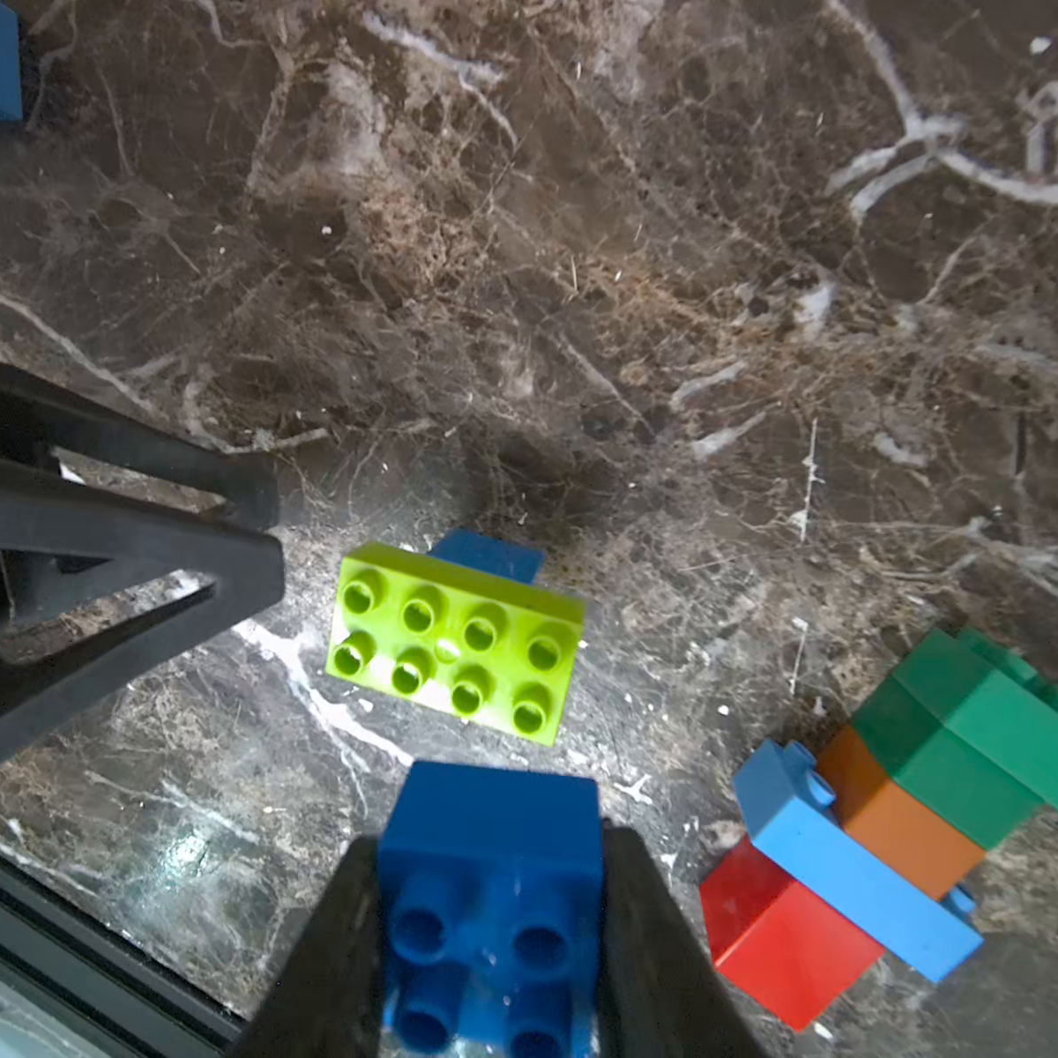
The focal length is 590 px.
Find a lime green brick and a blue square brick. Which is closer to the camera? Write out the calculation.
Lime green brick: at (456, 642), depth ≈ 15.1 cm
Blue square brick: at (497, 915), depth ≈ 8.1 cm
Comparison: 8.1 < 15.1
Closer to the camera: blue square brick
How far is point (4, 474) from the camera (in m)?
0.11
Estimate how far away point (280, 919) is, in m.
0.25
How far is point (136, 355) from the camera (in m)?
0.22
